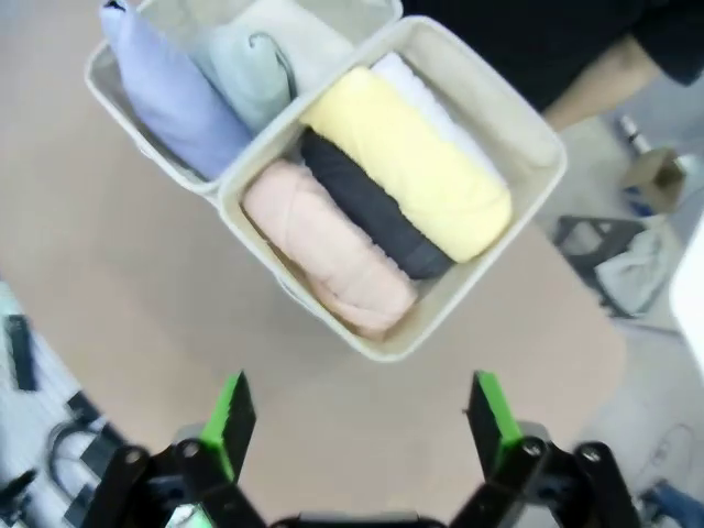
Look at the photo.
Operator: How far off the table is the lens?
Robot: 47.3 centimetres.
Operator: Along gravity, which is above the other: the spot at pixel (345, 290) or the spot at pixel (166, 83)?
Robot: The spot at pixel (166, 83).
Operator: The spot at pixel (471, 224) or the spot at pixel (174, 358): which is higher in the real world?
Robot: The spot at pixel (471, 224).
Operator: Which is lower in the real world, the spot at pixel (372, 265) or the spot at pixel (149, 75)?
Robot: The spot at pixel (372, 265).
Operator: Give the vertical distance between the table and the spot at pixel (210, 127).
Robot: 7.7 centimetres.
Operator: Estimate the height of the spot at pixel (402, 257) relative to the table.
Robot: 6.5 centimetres.
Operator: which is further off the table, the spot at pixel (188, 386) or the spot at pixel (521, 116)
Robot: The spot at pixel (521, 116).
